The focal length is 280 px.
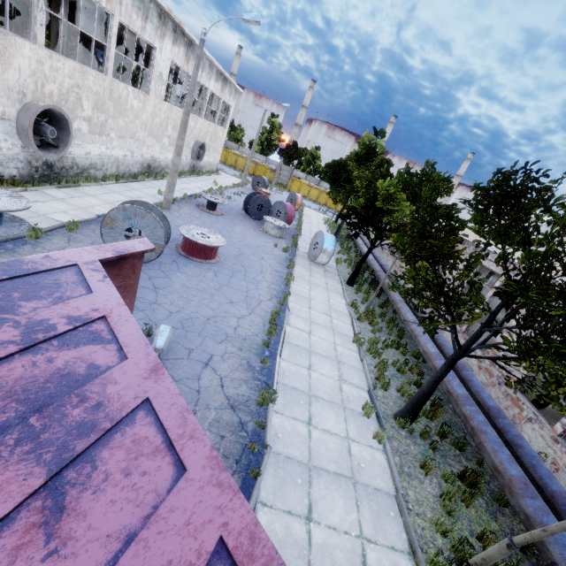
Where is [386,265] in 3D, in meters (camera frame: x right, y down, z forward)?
(7.34, -1.23, 20.16)

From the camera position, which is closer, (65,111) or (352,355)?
(352,355)

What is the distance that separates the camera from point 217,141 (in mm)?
33969

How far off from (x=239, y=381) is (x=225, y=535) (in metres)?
5.55

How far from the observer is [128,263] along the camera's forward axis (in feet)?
15.9

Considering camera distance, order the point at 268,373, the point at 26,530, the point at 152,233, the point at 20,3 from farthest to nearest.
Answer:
the point at 20,3 → the point at 152,233 → the point at 268,373 → the point at 26,530

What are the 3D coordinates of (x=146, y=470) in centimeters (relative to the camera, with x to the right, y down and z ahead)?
(-92, 127, 191)

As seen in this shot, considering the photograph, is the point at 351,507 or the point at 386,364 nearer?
the point at 351,507

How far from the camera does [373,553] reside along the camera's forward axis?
489cm

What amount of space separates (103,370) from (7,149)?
46.8 feet

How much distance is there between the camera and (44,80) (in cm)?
1162

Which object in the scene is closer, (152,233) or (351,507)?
(351,507)

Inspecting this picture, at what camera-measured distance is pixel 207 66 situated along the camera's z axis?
24.4m

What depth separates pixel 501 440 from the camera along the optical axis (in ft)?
24.9

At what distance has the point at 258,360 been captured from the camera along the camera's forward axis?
8133 mm

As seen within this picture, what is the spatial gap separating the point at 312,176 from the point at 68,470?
61.2m

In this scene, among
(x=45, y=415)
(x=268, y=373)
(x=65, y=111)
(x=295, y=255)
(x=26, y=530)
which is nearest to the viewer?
(x=26, y=530)

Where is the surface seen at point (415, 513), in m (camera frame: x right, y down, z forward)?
(2.72, 4.74, 5.82)

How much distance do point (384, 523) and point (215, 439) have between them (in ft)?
11.8

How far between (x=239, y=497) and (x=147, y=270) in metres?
9.55

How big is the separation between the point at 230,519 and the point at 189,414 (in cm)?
81

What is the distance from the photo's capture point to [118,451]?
6.38 feet

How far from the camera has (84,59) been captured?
111 ft
